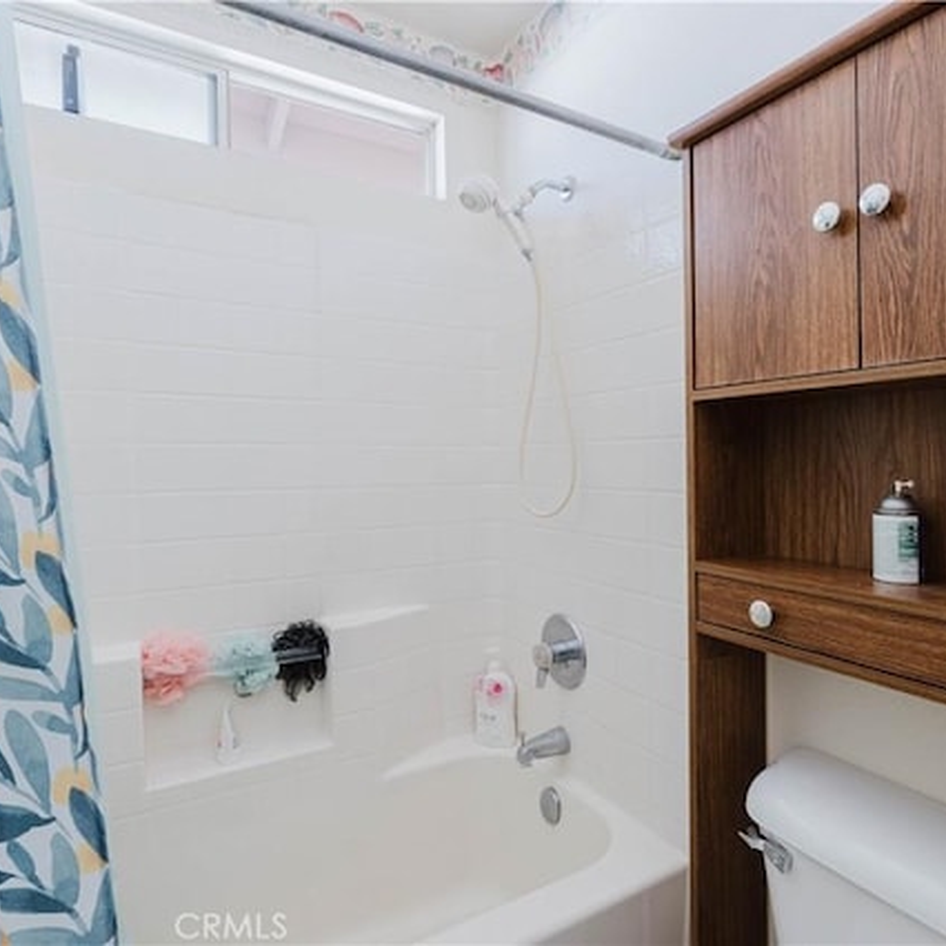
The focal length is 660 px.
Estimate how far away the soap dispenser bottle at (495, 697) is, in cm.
190.6
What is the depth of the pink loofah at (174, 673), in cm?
155.0
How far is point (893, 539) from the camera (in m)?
0.878
